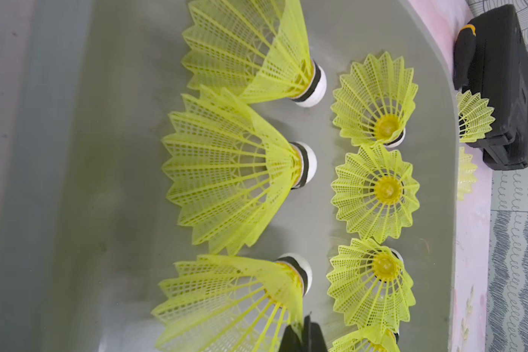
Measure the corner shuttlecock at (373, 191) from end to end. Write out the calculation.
Actual size ~ 5.9 cm
Opposite edges: (337, 177), (415, 209)
Apparent size = sqrt((415 - 337)**2 + (209 - 177)**2) = 84 px
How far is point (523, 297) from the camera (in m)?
0.566
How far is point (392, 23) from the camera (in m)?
0.160
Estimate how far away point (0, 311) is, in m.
0.088
